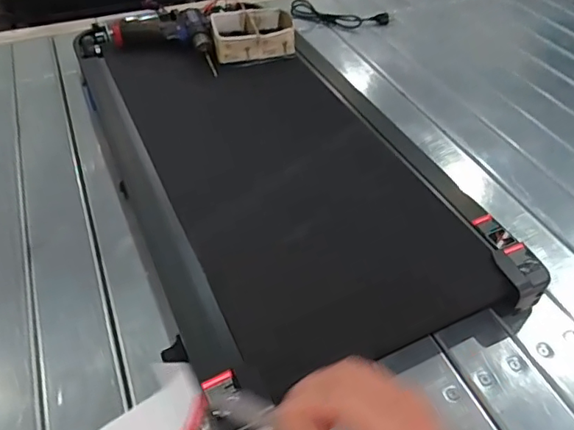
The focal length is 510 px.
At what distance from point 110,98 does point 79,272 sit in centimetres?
38.2

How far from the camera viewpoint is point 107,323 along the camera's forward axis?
755 millimetres

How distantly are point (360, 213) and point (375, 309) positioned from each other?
5.81 inches

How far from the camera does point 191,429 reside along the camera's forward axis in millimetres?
326

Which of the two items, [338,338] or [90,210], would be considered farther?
[90,210]

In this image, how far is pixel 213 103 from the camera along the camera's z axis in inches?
38.32

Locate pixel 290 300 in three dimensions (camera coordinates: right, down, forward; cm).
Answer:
(0.6, 12.5, 75.5)

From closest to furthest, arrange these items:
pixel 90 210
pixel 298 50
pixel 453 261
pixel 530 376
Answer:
pixel 530 376, pixel 453 261, pixel 90 210, pixel 298 50

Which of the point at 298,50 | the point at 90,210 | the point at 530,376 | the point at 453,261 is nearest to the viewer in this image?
the point at 530,376

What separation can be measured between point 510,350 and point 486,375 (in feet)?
0.179

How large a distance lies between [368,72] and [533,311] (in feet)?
2.471

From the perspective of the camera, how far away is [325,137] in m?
0.819

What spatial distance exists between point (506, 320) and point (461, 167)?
382 millimetres

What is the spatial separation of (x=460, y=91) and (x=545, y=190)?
39.3 cm

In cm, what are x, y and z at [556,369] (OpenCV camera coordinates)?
(36.8, 21.1, 67.9)

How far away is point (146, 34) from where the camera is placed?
1.187 metres

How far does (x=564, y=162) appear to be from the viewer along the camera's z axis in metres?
1.028

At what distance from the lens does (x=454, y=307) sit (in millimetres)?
706

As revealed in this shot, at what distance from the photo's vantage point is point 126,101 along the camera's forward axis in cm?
99.0

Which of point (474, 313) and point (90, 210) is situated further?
point (90, 210)

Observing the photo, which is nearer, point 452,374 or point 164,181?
point 452,374

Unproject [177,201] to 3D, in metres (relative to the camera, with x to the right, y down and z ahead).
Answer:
(-0.162, -0.020, 0.776)

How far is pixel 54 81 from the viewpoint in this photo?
1277 mm
